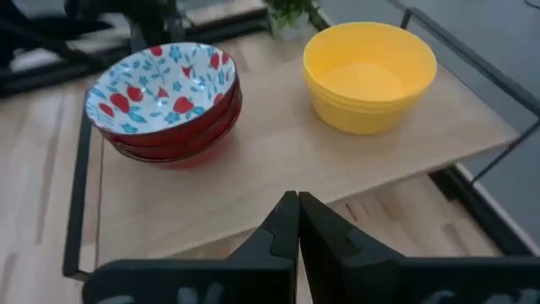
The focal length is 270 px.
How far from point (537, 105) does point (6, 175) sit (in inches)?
28.50

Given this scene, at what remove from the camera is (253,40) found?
614 mm

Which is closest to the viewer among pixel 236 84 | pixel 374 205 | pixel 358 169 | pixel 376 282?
pixel 376 282

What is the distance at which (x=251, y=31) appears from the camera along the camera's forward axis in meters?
0.64

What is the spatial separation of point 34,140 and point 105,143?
331 millimetres

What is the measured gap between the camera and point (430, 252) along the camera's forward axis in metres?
0.34

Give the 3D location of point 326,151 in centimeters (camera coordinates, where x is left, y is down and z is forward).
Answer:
(-5.6, -0.1, 26.9)

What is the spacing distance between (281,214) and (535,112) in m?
0.29

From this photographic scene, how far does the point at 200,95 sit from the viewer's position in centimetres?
26.6

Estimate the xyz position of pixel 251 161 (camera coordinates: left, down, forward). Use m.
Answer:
(0.018, 0.009, 0.267)

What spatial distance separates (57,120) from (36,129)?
39mm

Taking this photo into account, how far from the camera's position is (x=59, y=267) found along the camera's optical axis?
362 mm

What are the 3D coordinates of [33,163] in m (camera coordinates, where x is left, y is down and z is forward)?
(0.410, 0.018, 0.468)

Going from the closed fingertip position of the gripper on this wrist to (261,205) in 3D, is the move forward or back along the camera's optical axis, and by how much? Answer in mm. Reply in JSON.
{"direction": "forward", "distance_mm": 132}

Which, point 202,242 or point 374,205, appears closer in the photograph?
point 202,242

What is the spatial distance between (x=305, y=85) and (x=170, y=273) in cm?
31.0

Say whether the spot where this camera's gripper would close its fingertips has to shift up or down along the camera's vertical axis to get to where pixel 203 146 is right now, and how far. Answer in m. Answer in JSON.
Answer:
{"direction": "up", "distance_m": 0.024}

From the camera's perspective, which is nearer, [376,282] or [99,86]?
[376,282]

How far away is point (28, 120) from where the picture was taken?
1.742 feet

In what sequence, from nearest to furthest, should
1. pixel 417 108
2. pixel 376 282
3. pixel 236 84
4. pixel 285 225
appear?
pixel 376 282 < pixel 285 225 < pixel 236 84 < pixel 417 108

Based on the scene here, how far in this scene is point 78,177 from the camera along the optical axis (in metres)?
0.25

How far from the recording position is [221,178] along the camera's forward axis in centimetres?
25.8

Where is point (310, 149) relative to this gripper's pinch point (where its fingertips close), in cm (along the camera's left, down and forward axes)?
(-3.0, -2.2, 16.3)

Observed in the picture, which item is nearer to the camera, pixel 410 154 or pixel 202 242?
pixel 202 242

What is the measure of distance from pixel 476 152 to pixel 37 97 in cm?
76.4

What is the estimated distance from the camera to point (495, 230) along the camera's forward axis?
1.136 feet

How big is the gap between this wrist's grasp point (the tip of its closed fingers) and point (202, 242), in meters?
0.15
